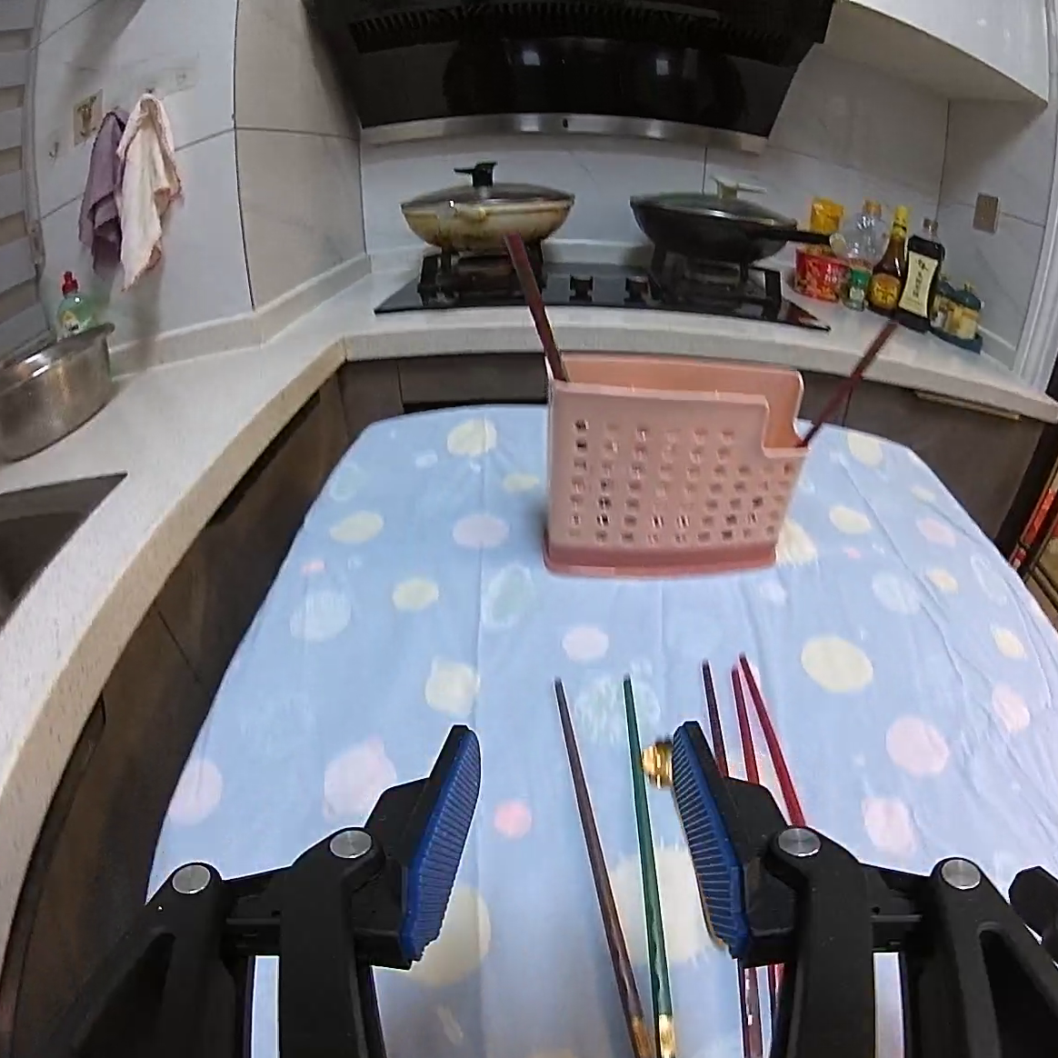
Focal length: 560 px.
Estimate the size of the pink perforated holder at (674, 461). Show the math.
Physical span ~ 16.0 cm
Edges: (674, 574), (678, 358)
Span in pixels = sqrt((678 - 674)**2 + (574 - 358)**2) = 216 px
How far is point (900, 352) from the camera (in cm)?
79.5
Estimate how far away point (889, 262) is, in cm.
95.9
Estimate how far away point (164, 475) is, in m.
0.41
